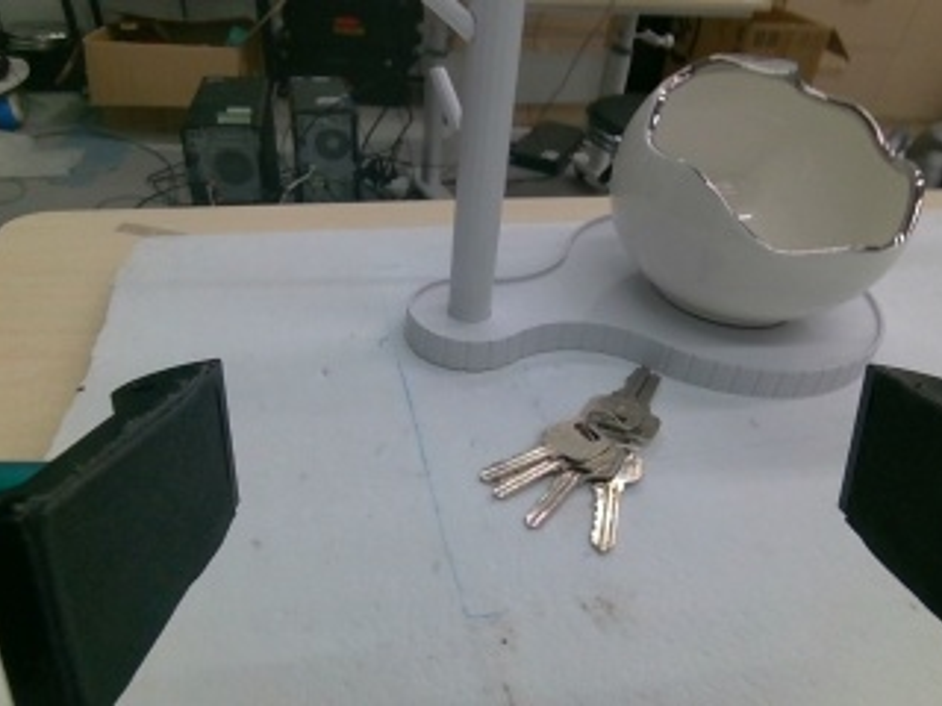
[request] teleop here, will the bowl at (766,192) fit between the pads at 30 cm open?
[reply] Yep.
